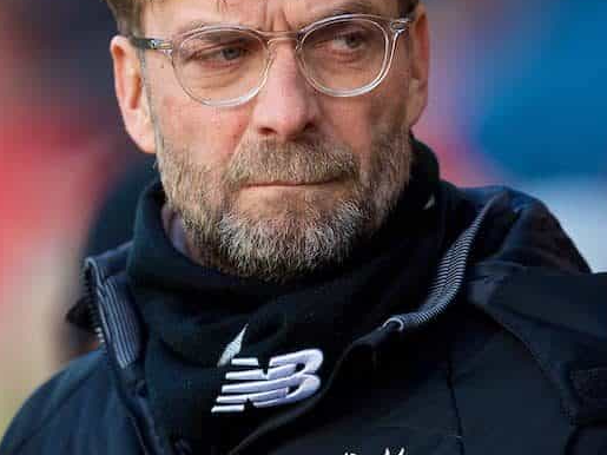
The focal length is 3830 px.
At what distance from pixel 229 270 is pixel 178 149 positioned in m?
0.15

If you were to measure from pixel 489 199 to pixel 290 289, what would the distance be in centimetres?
33

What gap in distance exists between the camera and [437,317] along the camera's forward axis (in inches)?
161

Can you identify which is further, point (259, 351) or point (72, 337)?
point (72, 337)

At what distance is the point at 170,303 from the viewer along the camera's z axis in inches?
174

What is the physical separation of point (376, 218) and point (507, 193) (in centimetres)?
30

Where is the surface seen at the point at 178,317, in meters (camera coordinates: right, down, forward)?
(-0.14, 0.10, 4.39)

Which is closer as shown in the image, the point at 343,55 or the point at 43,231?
the point at 343,55

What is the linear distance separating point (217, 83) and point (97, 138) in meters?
6.43

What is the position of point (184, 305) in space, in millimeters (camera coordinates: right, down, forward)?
(-137, 90, 4421)

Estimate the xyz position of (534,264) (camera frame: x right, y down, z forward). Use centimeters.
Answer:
(25, 4, 422)

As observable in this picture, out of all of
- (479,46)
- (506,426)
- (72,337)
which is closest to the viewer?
(506,426)

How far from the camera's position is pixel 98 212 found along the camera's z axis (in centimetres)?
784

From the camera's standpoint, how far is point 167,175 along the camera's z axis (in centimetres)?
446

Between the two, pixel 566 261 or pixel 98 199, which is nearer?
pixel 566 261

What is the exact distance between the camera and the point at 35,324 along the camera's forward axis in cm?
1068

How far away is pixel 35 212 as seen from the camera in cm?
1086

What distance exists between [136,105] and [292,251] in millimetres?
472

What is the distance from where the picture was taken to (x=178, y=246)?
4.61 metres

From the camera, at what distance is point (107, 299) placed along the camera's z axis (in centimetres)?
460

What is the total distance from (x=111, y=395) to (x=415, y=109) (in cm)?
53

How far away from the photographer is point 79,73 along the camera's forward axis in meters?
10.7

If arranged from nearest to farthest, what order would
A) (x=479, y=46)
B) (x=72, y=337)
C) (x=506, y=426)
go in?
(x=506, y=426), (x=72, y=337), (x=479, y=46)
